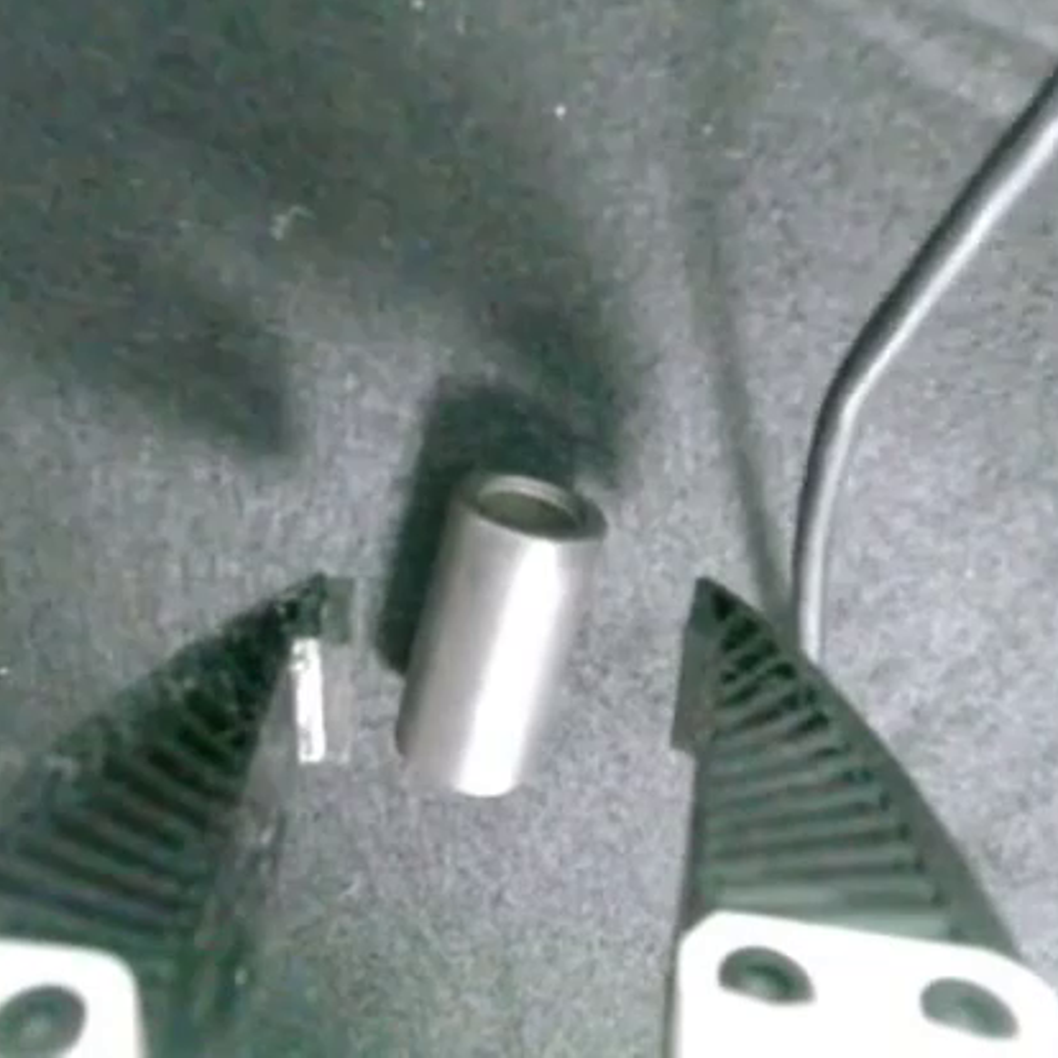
| est. length of the grey metal sleeve (inches) | 2 |
| viewer distance to the grey metal sleeve (inches) | 7 |
